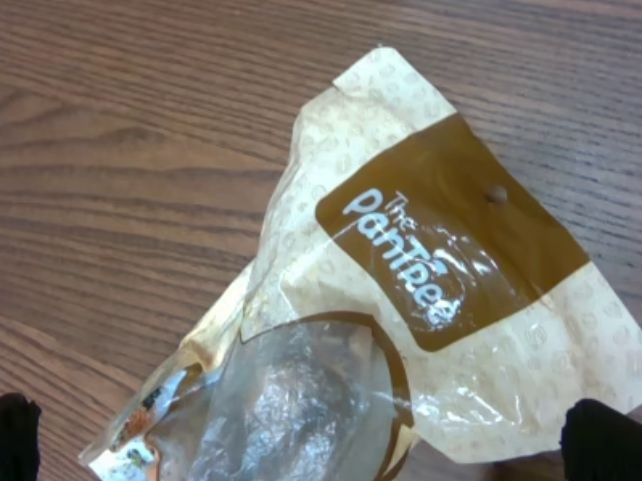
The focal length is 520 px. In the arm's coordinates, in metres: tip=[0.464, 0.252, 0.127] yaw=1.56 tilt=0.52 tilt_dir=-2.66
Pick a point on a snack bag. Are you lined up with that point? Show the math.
Snack bag: pixel (420, 320)
Going straight down, the gripper lands at: (381, 342)
Offset right in the image ≈ 0.014 m
Offset up in the image ≈ 0.008 m
Image right, in the arm's axes = (cos(yaw), sin(yaw)) = (cos(1.56), sin(1.56)) = (0.011, 1.000)
Image up, in the arm's axes = (-sin(yaw), cos(yaw)) = (-1.000, 0.011)
Move = offset right × image right + offset up × image up = 0.014 × (0.011, 1.000) + 0.008 × (-1.000, 0.011) = (-0.008, 0.014) m
Goal = tip + move = (0.464, 0.252) + (-0.008, 0.014) = (0.456, 0.266) m
Distance to move = √((-0.008)² + 0.014²) = 0.016 m
Lined up (within 0.02 m)? 0.016 < 0.02, so yes
